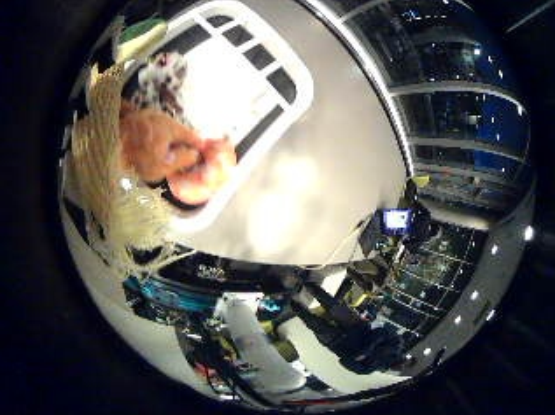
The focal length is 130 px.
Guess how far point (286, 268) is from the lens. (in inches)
58.2 in
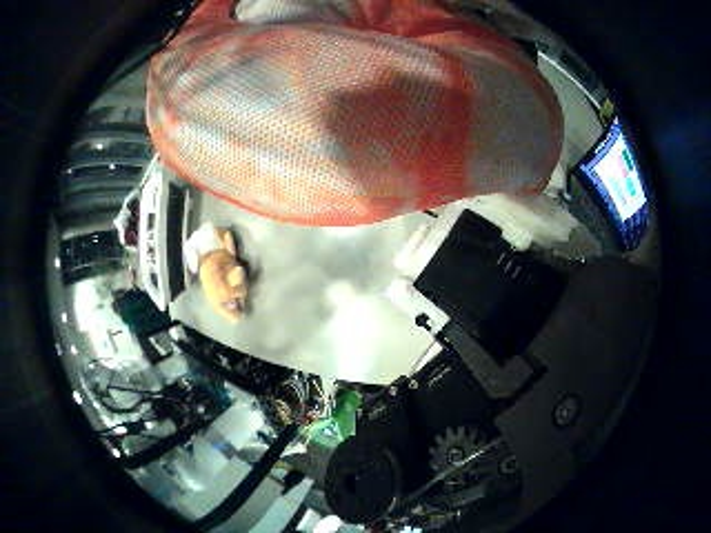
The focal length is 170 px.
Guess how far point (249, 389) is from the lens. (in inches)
12.6 in
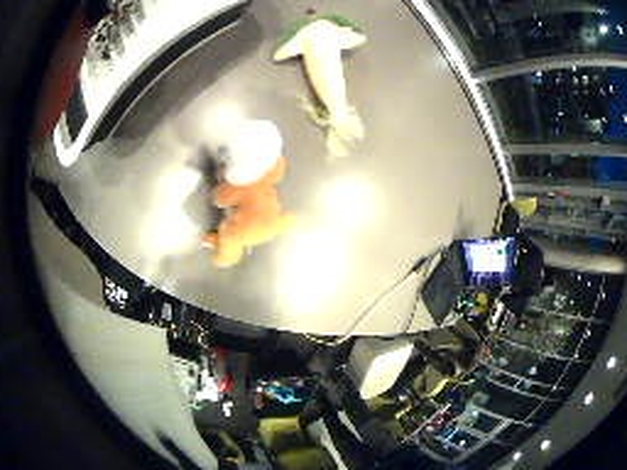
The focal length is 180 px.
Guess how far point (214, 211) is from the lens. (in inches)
11.1 in
